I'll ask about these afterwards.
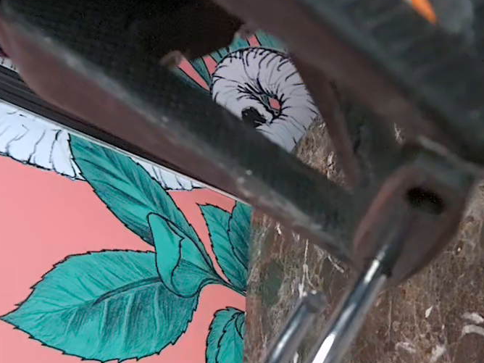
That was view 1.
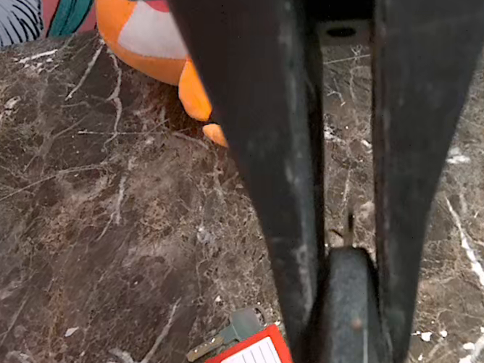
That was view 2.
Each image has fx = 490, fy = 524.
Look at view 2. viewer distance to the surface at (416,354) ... 0.260 metres.
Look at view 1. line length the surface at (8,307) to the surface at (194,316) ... 0.208 metres.
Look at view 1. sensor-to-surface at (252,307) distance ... 0.644 metres.
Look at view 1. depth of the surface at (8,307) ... 0.600 metres.
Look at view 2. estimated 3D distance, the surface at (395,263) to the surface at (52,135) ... 0.450 metres.
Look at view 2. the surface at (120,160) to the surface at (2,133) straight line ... 0.132 metres.
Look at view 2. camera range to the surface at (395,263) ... 0.084 metres.
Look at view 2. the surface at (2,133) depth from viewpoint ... 0.510 metres.
